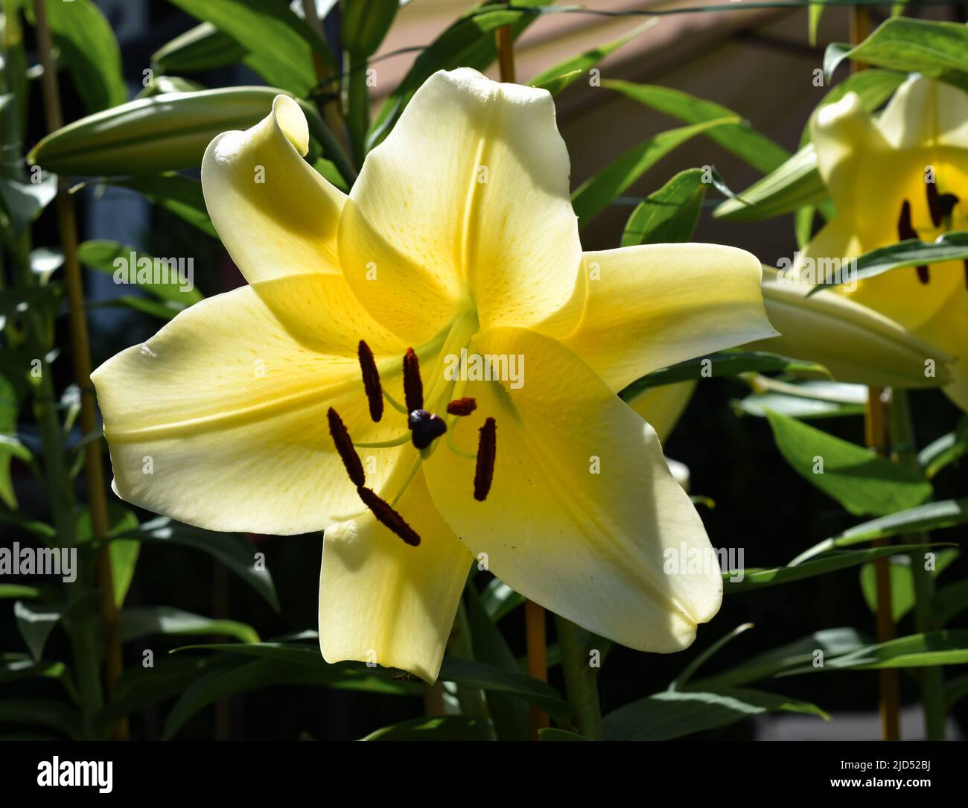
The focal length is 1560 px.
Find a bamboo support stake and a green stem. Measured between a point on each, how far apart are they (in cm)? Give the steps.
Bamboo support stake: pixel (879, 446), depth ≈ 64.2 cm
Green stem: pixel (919, 573), depth ≈ 63.9 cm
Difference in the image plane ≈ 5.4 cm
Depth difference = 64.2 - 63.9 = 0.3 cm
Straight-line distance = √(difference in the image plane² + depth difference²) = √(5.4² + 0.3²) = 5.4 cm
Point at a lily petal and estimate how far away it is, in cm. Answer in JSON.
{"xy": [575, 500], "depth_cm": 45.9}
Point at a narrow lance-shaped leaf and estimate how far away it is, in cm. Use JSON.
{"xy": [809, 567], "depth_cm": 47.9}
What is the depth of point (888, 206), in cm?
58.8
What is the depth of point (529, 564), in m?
0.457
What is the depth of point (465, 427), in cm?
49.9
